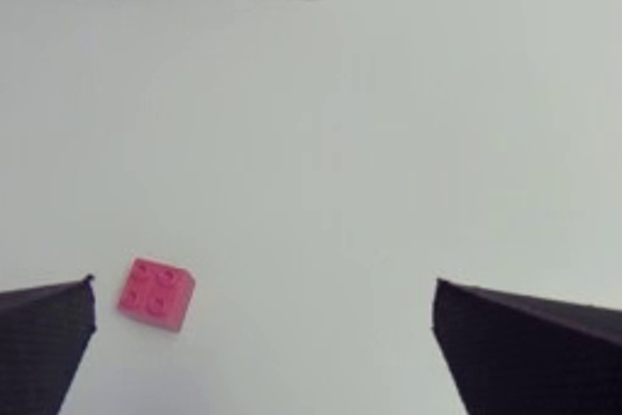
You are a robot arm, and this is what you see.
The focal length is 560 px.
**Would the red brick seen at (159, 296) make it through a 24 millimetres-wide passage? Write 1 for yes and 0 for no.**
0

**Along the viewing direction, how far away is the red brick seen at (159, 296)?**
11.0 inches

